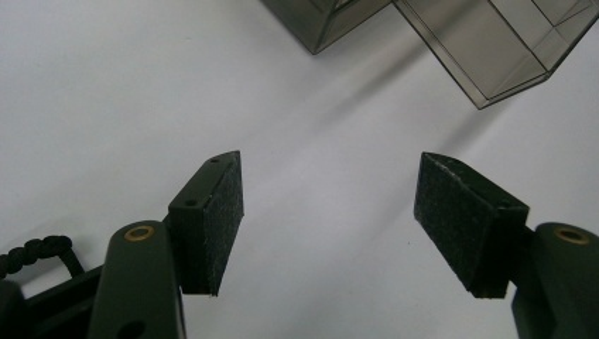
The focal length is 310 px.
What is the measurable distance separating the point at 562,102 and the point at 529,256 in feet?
0.806

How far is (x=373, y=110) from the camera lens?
202mm

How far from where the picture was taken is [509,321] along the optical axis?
0.185 meters

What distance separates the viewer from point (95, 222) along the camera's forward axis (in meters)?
0.152

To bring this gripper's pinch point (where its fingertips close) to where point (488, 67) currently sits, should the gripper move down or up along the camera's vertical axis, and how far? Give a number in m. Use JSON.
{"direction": "up", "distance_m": 0.046}

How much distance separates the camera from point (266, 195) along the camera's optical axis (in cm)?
17.3

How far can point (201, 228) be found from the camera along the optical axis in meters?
0.072

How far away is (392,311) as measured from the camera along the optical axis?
0.172 metres

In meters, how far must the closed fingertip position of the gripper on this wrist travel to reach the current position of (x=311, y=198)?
0.068

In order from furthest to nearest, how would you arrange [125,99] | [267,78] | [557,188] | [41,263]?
1. [557,188]
2. [267,78]
3. [125,99]
4. [41,263]

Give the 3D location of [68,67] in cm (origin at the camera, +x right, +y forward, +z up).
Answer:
(-12.8, 16.8, 5.7)

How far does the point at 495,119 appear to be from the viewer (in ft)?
0.734

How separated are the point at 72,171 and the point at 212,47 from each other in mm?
104

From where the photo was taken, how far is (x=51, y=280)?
14.3cm

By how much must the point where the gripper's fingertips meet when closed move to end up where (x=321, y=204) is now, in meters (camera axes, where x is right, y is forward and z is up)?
(0.003, 0.067, -0.018)

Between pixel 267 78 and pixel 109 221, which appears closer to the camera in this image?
pixel 109 221

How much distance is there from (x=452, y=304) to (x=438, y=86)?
0.145 metres

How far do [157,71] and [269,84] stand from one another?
6.5 centimetres

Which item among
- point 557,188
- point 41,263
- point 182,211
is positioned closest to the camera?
point 182,211

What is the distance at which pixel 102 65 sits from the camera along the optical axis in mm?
172

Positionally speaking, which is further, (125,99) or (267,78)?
(267,78)

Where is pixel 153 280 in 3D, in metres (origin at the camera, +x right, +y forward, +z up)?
(-0.028, 0.057, -0.021)

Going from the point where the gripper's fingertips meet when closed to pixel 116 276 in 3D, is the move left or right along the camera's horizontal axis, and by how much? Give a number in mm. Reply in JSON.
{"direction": "left", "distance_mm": 45}

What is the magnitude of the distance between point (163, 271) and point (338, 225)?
12.8cm

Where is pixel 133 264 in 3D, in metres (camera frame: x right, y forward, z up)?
(-0.033, 0.061, -0.019)

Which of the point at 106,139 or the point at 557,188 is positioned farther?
the point at 557,188

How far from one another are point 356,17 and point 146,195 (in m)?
0.168
